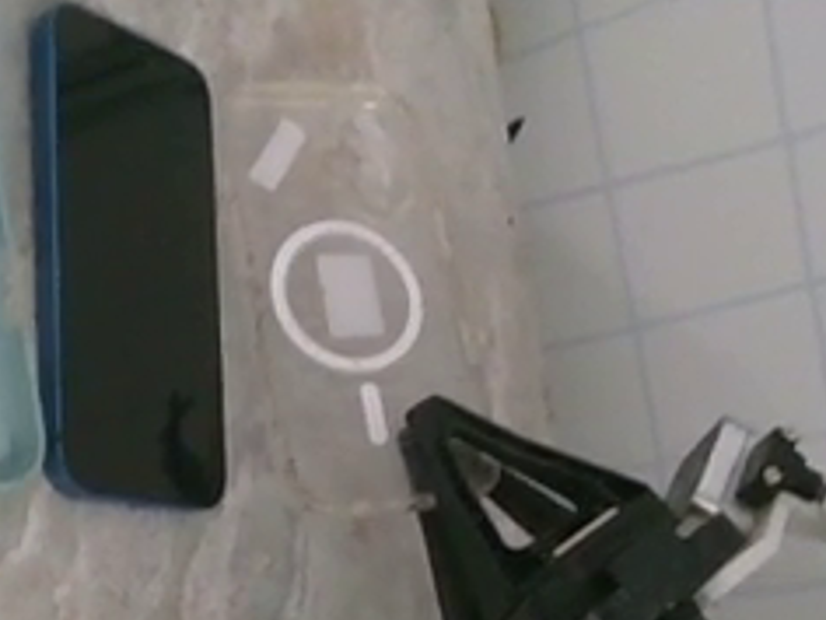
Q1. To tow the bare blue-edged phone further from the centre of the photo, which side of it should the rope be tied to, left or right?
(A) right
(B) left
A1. B

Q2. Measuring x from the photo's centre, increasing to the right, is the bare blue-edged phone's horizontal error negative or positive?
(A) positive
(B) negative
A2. B

